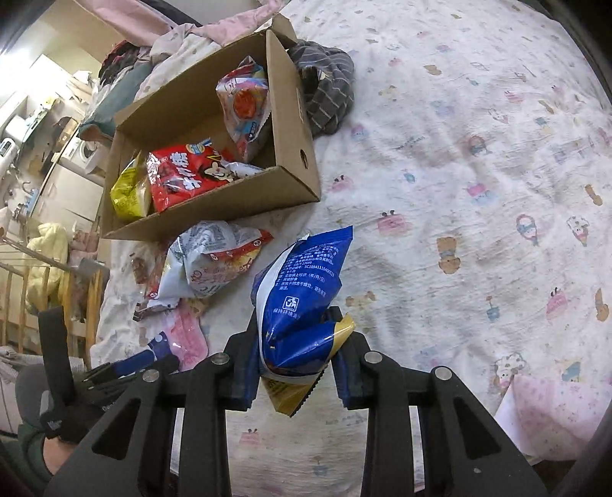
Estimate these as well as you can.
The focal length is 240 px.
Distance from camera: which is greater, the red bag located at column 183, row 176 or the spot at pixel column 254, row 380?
The red bag located at column 183, row 176 is the more distant one.
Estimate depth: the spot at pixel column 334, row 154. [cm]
Its depth is about 23.5 centimetres.
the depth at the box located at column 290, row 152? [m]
The camera is 0.164 metres from the box located at column 290, row 152.
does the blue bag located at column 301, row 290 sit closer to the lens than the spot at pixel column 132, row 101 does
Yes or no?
yes
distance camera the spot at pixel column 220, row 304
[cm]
22.9 centimetres or so.
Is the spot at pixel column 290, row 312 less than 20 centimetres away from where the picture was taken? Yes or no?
yes
